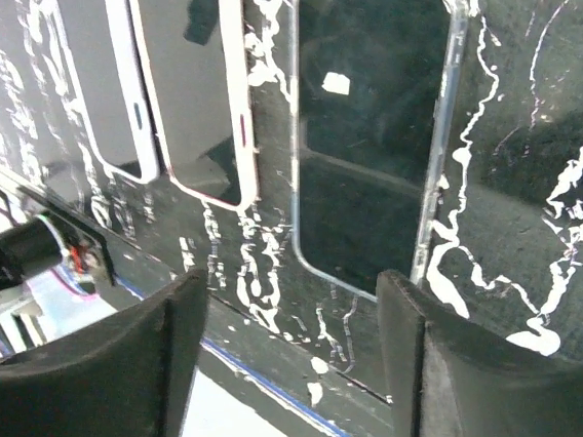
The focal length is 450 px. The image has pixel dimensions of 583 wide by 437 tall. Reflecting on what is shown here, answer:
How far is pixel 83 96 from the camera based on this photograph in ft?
1.135

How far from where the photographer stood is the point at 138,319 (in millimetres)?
101

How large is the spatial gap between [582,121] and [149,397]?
0.157 meters

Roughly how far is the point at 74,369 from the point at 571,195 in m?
0.166

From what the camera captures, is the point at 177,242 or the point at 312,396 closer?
the point at 312,396

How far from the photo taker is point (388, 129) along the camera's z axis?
19.7 centimetres

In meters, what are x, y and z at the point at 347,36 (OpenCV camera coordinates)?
(0.024, -0.078, 0.190)

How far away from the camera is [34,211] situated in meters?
0.568

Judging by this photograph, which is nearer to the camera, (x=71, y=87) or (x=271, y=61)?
(x=271, y=61)

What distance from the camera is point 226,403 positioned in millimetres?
454

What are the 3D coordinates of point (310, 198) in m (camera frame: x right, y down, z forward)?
(0.011, -0.011, 0.247)

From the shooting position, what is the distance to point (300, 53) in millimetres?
211

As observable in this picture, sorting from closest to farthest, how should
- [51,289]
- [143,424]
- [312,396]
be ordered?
[143,424]
[312,396]
[51,289]

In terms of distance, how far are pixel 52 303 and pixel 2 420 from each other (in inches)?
30.72

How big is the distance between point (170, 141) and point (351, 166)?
132mm

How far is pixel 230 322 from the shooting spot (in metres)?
0.379

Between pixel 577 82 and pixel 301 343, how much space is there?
23.8 centimetres

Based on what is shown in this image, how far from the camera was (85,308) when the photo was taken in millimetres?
639

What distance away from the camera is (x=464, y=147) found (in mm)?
178

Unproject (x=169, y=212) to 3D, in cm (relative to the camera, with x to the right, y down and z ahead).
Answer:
(-9.6, -0.4, 35.8)

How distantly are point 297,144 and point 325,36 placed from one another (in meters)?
0.059

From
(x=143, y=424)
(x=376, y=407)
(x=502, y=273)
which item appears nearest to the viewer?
(x=143, y=424)

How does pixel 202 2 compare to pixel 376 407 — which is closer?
pixel 202 2
